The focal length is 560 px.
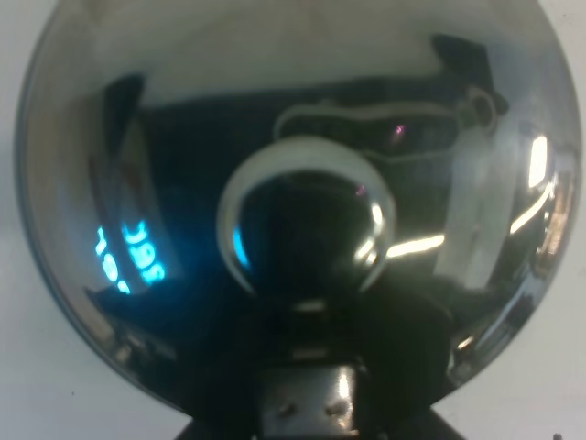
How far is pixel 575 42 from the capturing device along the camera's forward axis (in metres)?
0.191

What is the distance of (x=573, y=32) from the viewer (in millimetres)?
191
